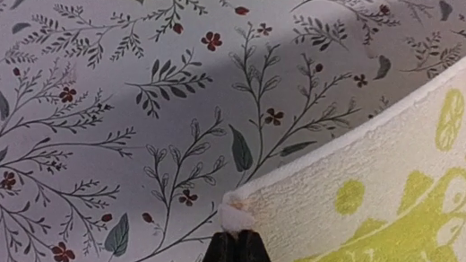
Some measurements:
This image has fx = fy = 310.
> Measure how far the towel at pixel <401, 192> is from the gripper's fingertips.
0.098 m
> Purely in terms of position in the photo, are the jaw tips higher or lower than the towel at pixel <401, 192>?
lower
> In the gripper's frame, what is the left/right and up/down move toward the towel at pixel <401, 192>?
right 0.087 m / down 0.022 m
